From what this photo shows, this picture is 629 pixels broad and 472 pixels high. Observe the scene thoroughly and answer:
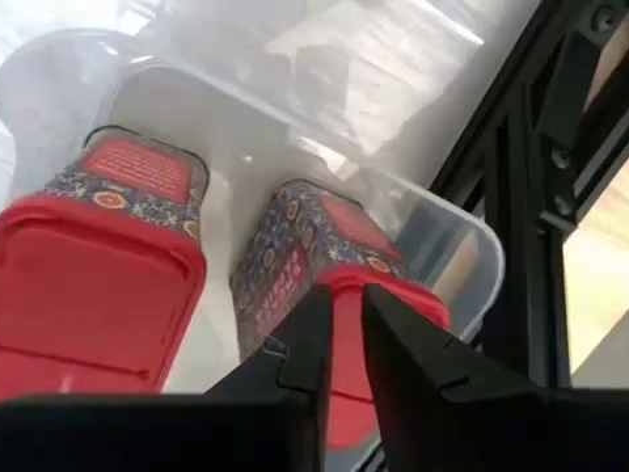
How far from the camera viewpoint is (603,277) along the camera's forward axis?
27.0 centimetres

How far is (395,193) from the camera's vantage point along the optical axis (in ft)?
0.67

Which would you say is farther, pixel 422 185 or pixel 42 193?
pixel 422 185

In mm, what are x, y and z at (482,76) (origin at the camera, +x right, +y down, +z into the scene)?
(75, -70, 188)

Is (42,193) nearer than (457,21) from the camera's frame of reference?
Yes

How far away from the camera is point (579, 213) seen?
0.698 ft

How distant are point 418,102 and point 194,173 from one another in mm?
101

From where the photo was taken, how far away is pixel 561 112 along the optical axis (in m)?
0.17

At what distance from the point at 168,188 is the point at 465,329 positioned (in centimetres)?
11.3

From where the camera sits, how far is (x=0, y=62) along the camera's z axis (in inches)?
5.87

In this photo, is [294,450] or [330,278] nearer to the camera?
[294,450]

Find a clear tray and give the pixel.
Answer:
(226, 106)

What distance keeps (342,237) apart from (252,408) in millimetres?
105

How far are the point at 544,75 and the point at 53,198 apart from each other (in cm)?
17.6

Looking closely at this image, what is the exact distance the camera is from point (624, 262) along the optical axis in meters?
0.27

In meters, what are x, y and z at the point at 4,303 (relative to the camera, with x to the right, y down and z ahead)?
(-0.074, 0.016, 0.101)

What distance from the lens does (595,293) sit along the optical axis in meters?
0.28

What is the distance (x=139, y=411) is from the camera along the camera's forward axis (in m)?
0.04
